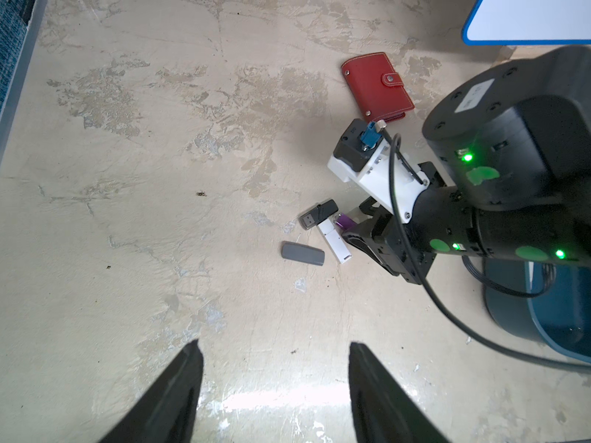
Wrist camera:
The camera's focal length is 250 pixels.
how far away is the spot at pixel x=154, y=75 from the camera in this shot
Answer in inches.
About 13.5 in.
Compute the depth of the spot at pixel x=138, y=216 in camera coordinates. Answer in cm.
Depth: 29.5 cm.
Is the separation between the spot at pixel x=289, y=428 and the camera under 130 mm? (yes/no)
no
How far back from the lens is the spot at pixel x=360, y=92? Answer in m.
Estimated at 0.378 m.
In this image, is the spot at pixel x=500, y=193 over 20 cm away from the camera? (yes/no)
no
